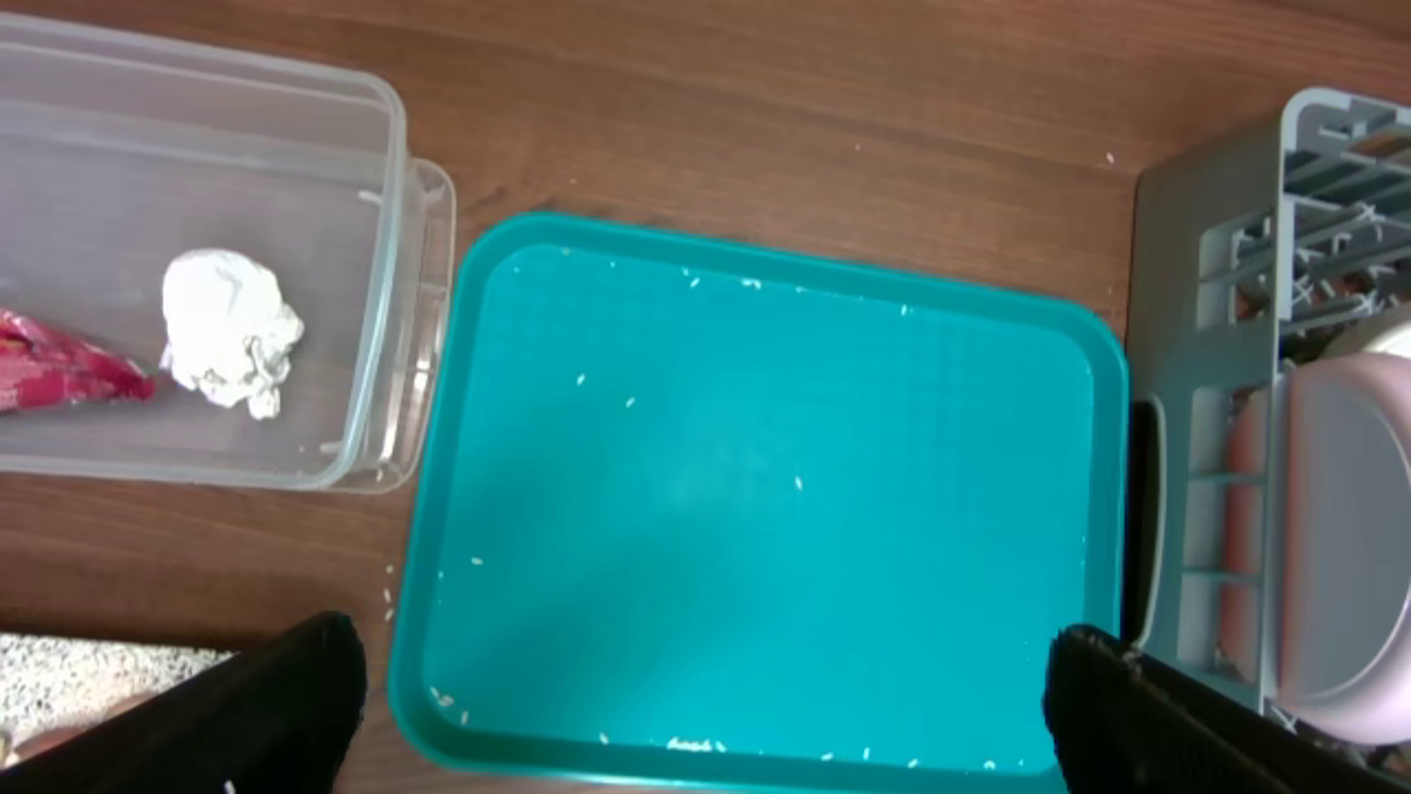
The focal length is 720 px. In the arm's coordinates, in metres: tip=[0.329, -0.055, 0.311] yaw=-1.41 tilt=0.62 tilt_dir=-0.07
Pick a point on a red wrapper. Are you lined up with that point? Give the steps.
Red wrapper: pixel (56, 371)
Where the gripper would land if it went straight down: (614, 535)
Offset right in the image ≈ -0.274 m
Offset up in the image ≈ 0.079 m
Image right, in the arm's axes = (cos(yaw), sin(yaw)) = (cos(-1.41), sin(-1.41)) = (0.160, -0.987)
Image up, in the arm's axes = (-sin(yaw), cos(yaw)) = (0.987, 0.160)
Move = offset right × image right + offset up × image up = -0.274 × (0.160, -0.987) + 0.079 × (0.987, 0.160) = (0.034, 0.283) m
New position = tip + move = (0.329, -0.055) + (0.034, 0.283) = (0.363, 0.228) m
Length of the move = √(0.034² + 0.283²) = 0.285 m
Lined up (within 0.02 m)? 0.285 ≥ 0.02, so no
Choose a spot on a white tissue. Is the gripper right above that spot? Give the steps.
White tissue: pixel (232, 320)
Where the gripper would land if it went straight down: (614, 535)
Offset right in the image ≈ -0.192 m
Offset up in the image ≈ 0.105 m
Image right, in the arm's axes = (cos(yaw), sin(yaw)) = (cos(-1.41), sin(-1.41)) = (0.160, -0.987)
Image up, in the arm's axes = (-sin(yaw), cos(yaw)) = (0.987, 0.160)
Move = offset right × image right + offset up × image up = -0.192 × (0.160, -0.987) + 0.105 × (0.987, 0.160) = (0.073, 0.206) m
New position = tip + move = (0.329, -0.055) + (0.073, 0.206) = (0.402, 0.151) m
Length of the move = √(0.073² + 0.206²) = 0.219 m
Lined up (within 0.02 m)? 0.219 ≥ 0.02, so no
